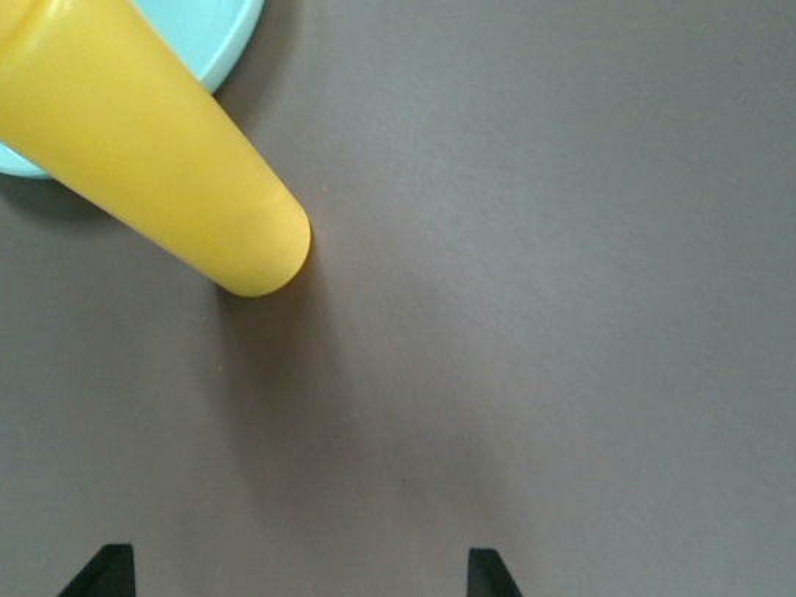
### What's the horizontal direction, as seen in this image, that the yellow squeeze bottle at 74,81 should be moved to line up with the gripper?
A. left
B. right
B

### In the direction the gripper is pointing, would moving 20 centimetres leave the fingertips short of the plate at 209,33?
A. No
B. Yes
A

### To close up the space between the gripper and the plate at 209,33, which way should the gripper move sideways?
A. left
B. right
A

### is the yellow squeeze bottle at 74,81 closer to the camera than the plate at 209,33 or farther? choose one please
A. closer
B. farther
A

